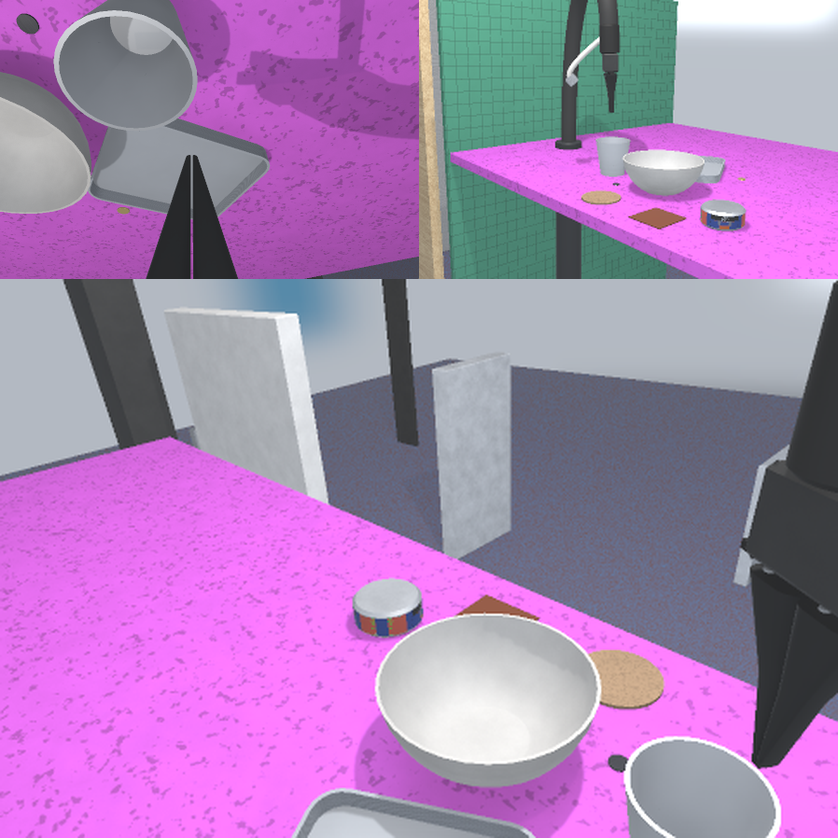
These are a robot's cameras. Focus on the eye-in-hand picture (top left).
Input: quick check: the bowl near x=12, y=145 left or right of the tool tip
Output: I'd say left.
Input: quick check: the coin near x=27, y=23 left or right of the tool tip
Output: I'd say left.
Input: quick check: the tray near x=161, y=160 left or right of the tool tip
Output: I'd say left.
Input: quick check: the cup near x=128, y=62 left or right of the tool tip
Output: I'd say left.
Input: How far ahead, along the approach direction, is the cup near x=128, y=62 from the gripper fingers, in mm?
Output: Around 139 mm forward.
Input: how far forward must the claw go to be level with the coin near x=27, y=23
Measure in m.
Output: Around 0.153 m to go.
